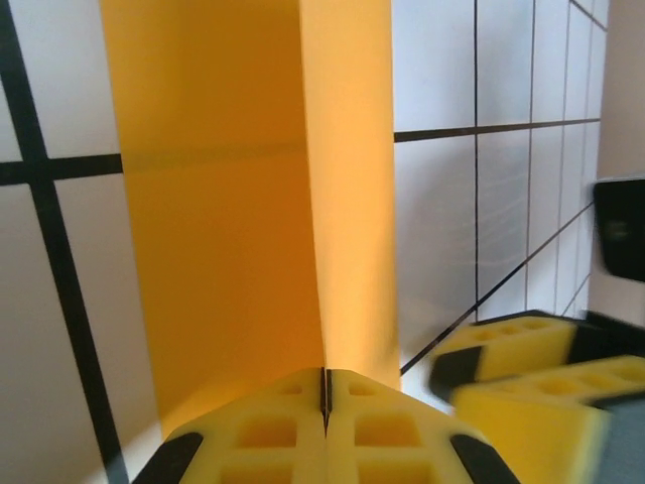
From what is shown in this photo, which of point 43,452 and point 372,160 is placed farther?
point 372,160

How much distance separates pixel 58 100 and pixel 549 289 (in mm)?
403

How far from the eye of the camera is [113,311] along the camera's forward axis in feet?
0.27

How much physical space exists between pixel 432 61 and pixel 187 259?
5.43 inches

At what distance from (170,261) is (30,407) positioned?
0.04 meters

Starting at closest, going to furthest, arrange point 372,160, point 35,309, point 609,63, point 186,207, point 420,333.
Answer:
point 35,309
point 186,207
point 372,160
point 420,333
point 609,63

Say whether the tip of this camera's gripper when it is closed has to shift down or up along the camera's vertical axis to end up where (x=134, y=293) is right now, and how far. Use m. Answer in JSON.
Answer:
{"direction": "up", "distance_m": 0.023}

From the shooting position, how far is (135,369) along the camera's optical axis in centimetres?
8.8

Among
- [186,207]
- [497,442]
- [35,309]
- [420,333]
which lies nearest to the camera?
[35,309]

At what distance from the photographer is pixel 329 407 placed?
0.07 meters

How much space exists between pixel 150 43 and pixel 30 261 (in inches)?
1.95

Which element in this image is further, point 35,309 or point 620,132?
point 620,132

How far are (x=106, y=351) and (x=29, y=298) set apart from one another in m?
0.02

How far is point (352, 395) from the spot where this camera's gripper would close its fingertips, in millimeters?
17

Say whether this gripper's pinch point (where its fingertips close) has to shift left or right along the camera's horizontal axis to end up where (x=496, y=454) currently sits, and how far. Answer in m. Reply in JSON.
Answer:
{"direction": "right", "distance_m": 0.025}

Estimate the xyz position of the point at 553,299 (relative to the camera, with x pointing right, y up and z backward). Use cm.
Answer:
(22.9, -5.5, -38.8)

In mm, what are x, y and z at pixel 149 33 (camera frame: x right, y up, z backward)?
(-36, 44, -82)

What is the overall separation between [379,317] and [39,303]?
0.11m

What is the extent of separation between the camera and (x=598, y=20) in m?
0.42

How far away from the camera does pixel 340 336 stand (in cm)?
13.7

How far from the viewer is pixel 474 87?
20.5 cm

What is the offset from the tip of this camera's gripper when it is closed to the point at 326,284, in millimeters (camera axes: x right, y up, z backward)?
(0, 21, -35)

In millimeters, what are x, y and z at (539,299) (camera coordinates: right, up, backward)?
(191, -48, -345)

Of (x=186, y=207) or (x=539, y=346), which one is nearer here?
(x=186, y=207)

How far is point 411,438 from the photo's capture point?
6.8 centimetres

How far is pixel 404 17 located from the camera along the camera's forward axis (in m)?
0.15

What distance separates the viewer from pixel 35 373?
74mm
